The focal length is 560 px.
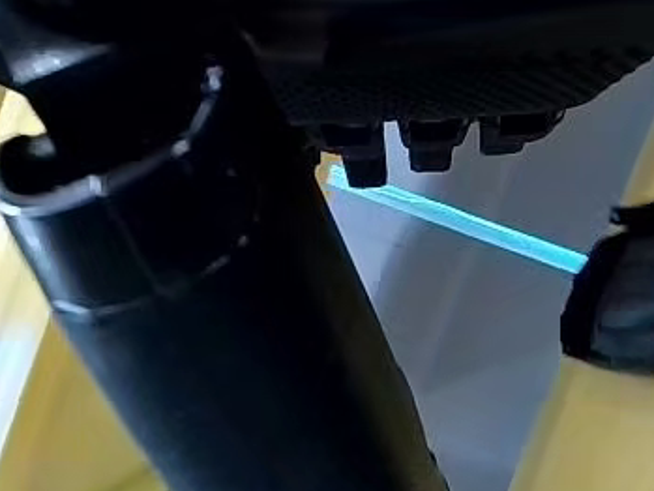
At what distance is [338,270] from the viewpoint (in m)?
0.065

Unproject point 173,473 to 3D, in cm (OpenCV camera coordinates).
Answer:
(-1.8, 2.7, 6.5)

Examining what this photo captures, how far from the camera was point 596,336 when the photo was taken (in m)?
0.409

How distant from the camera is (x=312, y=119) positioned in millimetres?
75

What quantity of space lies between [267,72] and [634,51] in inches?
1.52

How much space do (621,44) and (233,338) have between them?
0.164 ft

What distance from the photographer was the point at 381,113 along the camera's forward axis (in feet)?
0.246

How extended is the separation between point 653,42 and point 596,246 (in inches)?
16.63

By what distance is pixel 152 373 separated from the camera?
0.194 ft

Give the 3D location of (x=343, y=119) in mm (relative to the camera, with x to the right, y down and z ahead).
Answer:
(2, -16, 75)

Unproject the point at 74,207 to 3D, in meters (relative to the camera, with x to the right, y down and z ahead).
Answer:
(-0.022, -0.003, 0.053)

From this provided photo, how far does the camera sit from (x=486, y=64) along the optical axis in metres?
0.064

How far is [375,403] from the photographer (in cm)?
6.7

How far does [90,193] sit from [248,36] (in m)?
0.021

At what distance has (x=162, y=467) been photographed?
66mm

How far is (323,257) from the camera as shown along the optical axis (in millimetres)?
63

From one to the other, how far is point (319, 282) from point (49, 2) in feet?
0.110
